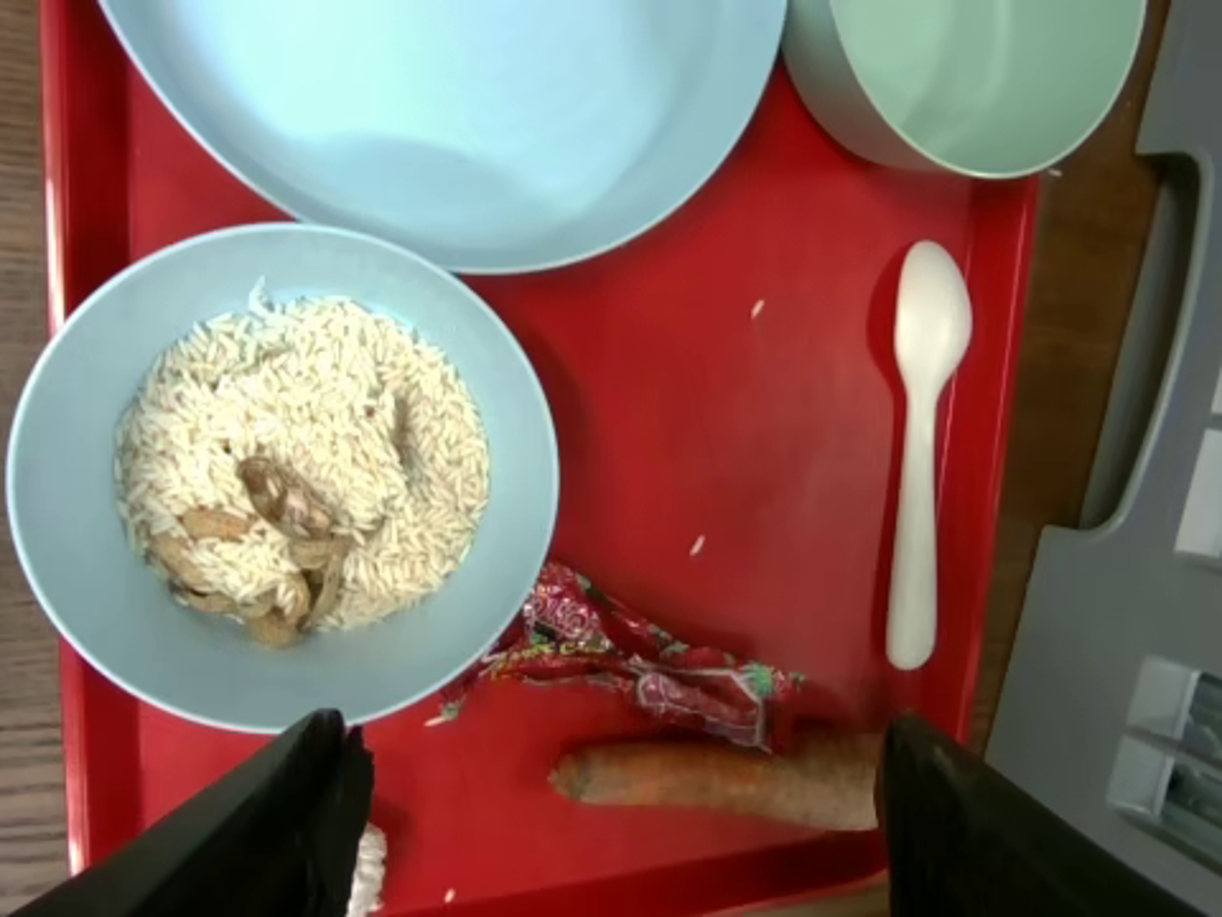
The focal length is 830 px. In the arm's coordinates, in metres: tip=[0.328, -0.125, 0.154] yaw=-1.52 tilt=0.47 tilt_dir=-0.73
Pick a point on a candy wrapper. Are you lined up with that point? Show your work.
Candy wrapper: at (579, 638)
Spot straight below the gripper: (439, 516)
Offset right in the picture ≈ 0.045 m
Offset up in the picture ≈ -0.044 m
Picture right, in the arm's axes = (cos(yaw), sin(yaw)) = (cos(-1.52), sin(-1.52)) = (0.051, -0.999)
Picture up, in the arm's axes = (-sin(yaw), cos(yaw)) = (0.999, 0.051)
Move = offset right × picture right + offset up × picture up = 0.045 × (0.051, -0.999) + (-0.044) × (0.999, 0.051) = (-0.042, -0.047) m
New position = tip + move = (0.328, -0.125) + (-0.042, -0.047) = (0.286, -0.172) m
Length of the move = √((-0.042)² + (-0.047)²) = 0.063 m
Lined up (within 0.02 m)? 0.063 ≥ 0.02, so no
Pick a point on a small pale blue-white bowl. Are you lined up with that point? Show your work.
Small pale blue-white bowl: at (171, 650)
Spot straight below the gripper: (439, 516)
Offset right in the picture ≈ -0.067 m
Offset up in the picture ≈ -0.027 m
Picture right, in the arm's axes = (cos(yaw), sin(yaw)) = (cos(-1.52), sin(-1.52)) = (0.051, -0.999)
Picture up, in the arm's axes = (-sin(yaw), cos(yaw)) = (0.999, 0.051)
Move = offset right × picture right + offset up × picture up = -0.067 × (0.051, -0.999) + (-0.027) × (0.999, 0.051) = (-0.030, 0.066) m
New position = tip + move = (0.328, -0.125) + (-0.030, 0.066) = (0.298, -0.059) m
Length of the move = √((-0.030)² + 0.066²) = 0.072 m
Lined up (within 0.02 m)? 0.072 ≥ 0.02, so no
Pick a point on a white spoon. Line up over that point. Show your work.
White spoon: at (935, 306)
Spot straight below the gripper: (439, 516)
Offset right in the picture ≈ 0.175 m
Offset up in the picture ≈ 0.064 m
Picture right, in the arm's axes = (cos(yaw), sin(yaw)) = (cos(-1.52), sin(-1.52)) = (0.051, -0.999)
Picture up, in the arm's axes = (-sin(yaw), cos(yaw)) = (0.999, 0.051)
Move = offset right × picture right + offset up × picture up = 0.175 × (0.051, -0.999) + 0.064 × (0.999, 0.051) = (0.073, -0.172) m
New position = tip + move = (0.328, -0.125) + (0.073, -0.172) = (0.401, -0.297) m
Length of the move = √(0.073² + (-0.172)²) = 0.187 m
Lined up to begin with (within 0.02 m)? 0.187 ≥ 0.02, so no
